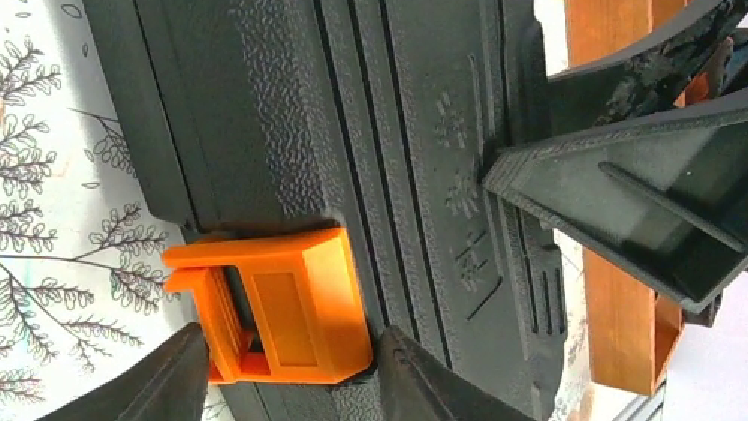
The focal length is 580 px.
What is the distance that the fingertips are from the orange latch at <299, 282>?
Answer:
roughly 2.2 centimetres
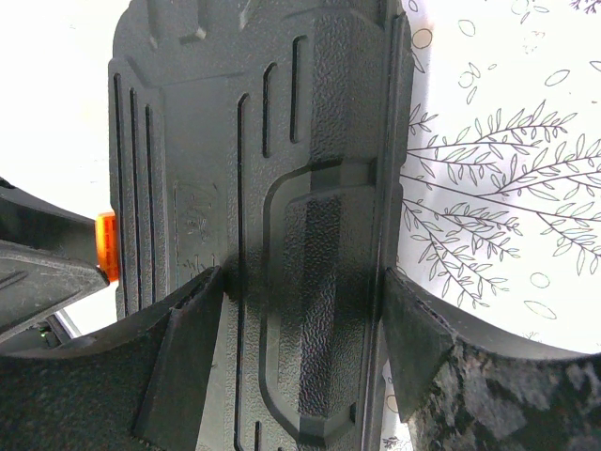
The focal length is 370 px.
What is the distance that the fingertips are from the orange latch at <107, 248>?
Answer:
roughly 11.8 centimetres
